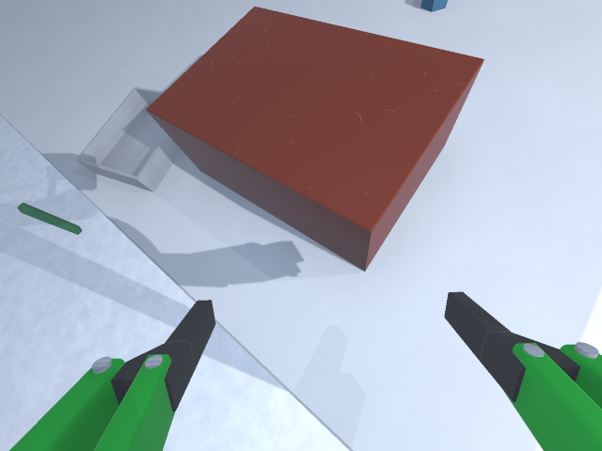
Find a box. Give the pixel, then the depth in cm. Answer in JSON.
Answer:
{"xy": [318, 123], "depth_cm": 15.2}

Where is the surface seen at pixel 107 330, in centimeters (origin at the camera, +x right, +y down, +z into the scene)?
(-86.4, 46.9, 117.5)

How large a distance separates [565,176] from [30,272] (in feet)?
6.665

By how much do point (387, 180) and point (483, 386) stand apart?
13.2 cm

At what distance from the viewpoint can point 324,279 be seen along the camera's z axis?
0.627ft

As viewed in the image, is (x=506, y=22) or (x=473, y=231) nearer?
(x=473, y=231)

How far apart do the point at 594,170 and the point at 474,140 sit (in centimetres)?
7.9

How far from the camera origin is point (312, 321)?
18.1 cm

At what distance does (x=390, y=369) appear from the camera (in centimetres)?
16.2

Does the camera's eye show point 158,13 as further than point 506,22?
Yes

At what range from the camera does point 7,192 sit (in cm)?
168.0

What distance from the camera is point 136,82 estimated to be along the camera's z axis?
33.5 centimetres

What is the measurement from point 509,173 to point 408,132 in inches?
4.63

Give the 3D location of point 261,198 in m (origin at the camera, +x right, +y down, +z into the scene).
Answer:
(-0.030, -0.020, 0.196)

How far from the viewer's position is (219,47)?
20.1 cm

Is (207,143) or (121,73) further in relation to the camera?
(121,73)

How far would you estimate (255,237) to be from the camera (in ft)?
0.706

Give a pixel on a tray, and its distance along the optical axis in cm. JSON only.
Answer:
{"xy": [132, 145], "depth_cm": 28.4}

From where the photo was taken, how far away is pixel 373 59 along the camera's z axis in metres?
0.165
